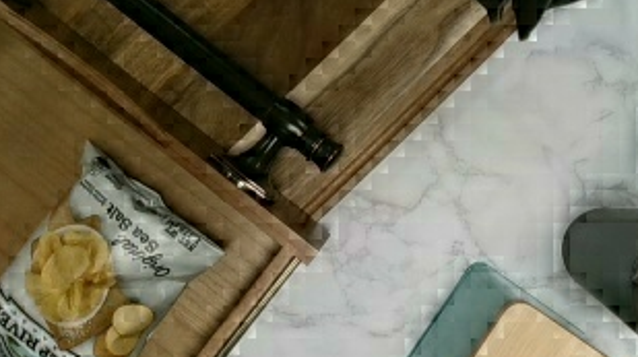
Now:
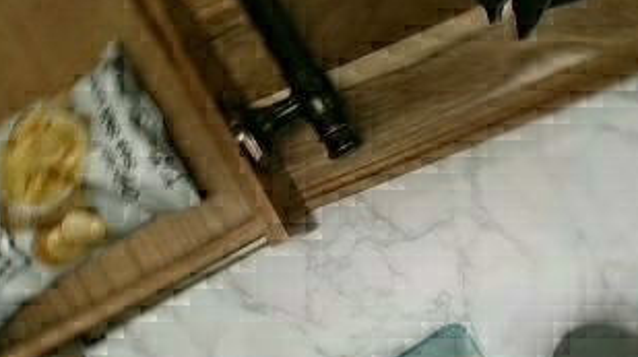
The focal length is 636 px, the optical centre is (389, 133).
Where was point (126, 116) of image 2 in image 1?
[131, 206]
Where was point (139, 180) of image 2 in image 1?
[165, 258]
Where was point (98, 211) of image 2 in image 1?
[138, 299]
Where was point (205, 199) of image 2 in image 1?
[225, 249]
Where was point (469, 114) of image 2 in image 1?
[419, 86]
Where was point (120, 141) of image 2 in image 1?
[135, 231]
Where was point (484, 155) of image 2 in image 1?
[444, 115]
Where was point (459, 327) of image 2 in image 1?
[479, 263]
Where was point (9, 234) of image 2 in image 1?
[71, 352]
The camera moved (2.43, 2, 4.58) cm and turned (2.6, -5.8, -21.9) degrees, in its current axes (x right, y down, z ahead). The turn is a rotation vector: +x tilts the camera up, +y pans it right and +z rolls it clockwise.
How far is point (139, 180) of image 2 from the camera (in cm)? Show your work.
Match in image 1: (165, 258)
Lens distortion: small
With the camera's turn undone = (165, 258) rotated by (-2.6, 5.8, 21.9) degrees = (198, 204)
Parallax in x = 198 − 139 = 59 px
Pixels from centre = 198 − 389 = -191 px
Depth = (focal length × move right − pixels from centre × move ahead) ÷ parallax = (636 × 2.43 − (-191) × 4.58) ÷ 59 = (1545.48 − (-874.78)) ÷ 59 = 2420.26 ÷ 59 = 41.0 cm
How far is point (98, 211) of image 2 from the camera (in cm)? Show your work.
Match in image 1: (138, 299)
Lens distortion: small
With the camera's turn undone = (138, 299) rotated by (-2.6, 5.8, 21.9) degrees = (159, 231)
Parallax in x = 159 − 98 = 61 px
Pixels from centre = 159 − 389 = -230 px
Depth = (focal length × move right − pixels from centre × move ahead) ÷ parallax = (636 × 2.43 − (-230) × 4.58) ÷ 61 = (1545.48 − (-1053.4)) ÷ 61 = 2598.88 ÷ 61 = 42.6 cm
